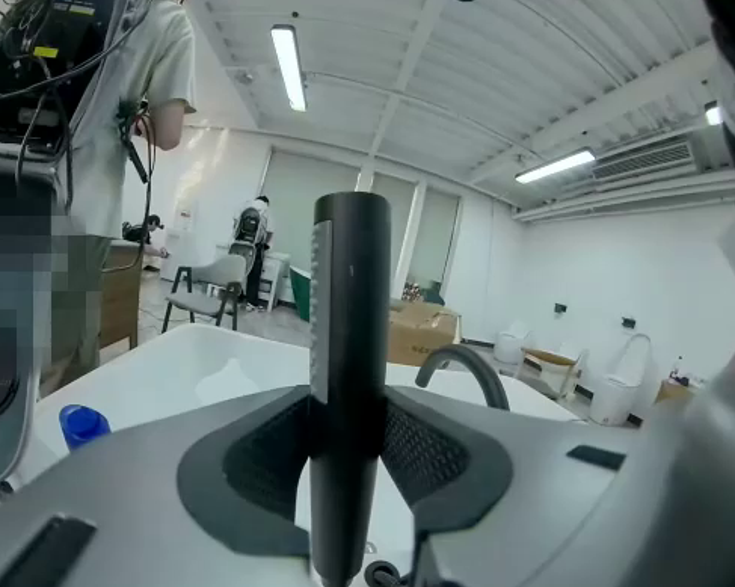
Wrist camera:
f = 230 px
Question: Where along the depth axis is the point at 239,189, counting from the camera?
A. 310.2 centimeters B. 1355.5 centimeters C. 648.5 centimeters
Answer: A.

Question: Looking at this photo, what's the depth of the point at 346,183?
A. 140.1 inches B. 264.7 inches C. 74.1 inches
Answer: A.

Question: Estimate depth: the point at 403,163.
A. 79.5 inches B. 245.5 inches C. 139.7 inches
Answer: C.

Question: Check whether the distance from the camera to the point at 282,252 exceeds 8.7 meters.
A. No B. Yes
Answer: A.

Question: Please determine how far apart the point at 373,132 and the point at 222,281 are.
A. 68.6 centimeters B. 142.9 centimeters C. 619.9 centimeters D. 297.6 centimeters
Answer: D.

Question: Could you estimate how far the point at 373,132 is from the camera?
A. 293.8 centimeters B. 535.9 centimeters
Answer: A.

